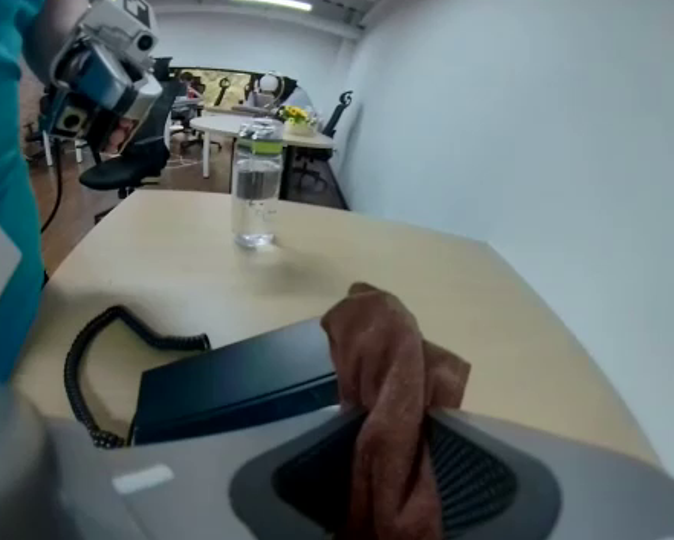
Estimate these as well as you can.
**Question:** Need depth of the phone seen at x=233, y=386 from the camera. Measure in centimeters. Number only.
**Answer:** 12.9

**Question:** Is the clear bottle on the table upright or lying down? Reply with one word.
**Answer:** Upright

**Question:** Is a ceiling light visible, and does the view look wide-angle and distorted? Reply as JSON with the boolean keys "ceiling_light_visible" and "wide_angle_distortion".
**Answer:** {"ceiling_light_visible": true, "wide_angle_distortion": true}

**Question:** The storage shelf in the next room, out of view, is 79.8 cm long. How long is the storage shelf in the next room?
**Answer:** 79.8 cm long

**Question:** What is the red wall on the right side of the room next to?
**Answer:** The wall on the right is pale bluish-white, not red, and it runs alongside the wooden-topped table.

